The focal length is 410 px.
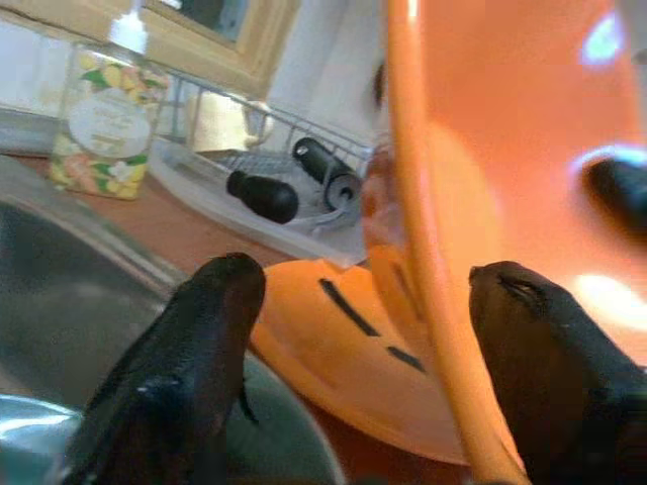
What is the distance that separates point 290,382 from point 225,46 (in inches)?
24.69

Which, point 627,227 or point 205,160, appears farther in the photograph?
point 205,160

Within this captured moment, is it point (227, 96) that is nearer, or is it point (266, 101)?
point (227, 96)

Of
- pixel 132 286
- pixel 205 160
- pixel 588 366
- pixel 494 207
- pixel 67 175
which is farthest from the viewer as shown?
pixel 205 160

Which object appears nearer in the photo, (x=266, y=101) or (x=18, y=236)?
(x=18, y=236)

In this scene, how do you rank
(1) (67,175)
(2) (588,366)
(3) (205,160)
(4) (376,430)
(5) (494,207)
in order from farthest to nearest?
(3) (205,160) > (1) (67,175) > (4) (376,430) > (5) (494,207) > (2) (588,366)

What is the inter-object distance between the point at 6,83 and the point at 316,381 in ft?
1.31

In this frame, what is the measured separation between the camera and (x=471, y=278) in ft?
0.32

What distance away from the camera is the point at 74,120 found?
1.089 ft

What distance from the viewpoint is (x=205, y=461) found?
6.8 centimetres

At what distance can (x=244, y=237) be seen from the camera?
421 mm

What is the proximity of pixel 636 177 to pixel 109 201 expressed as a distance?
382 mm

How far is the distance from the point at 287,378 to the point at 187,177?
319 mm

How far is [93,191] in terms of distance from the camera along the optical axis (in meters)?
0.36

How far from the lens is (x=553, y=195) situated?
0.579 feet

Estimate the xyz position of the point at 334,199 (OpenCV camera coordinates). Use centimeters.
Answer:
(1.2, -6.5, 57.3)

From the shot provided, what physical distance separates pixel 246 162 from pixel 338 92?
399 millimetres

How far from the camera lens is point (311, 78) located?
32.71 inches

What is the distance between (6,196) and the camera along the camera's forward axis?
29.4 centimetres

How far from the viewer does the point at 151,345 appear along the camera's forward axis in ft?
0.21

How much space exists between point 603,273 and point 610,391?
0.14 meters

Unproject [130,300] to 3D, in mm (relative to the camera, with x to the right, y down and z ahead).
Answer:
(-133, 37, 277)

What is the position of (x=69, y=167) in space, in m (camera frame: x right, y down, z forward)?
(-0.219, -0.068, 0.345)
